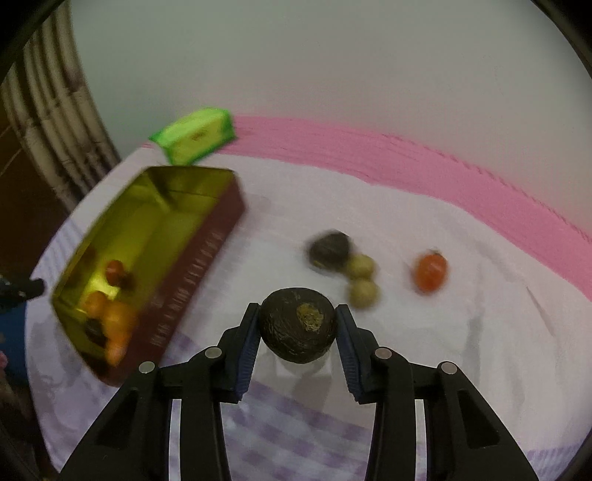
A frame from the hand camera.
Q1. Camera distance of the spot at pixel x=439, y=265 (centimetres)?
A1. 16

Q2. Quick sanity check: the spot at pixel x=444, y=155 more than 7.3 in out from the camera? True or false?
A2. True.

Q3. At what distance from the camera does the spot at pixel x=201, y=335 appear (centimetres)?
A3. 17

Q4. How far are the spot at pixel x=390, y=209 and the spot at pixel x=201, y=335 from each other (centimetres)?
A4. 23

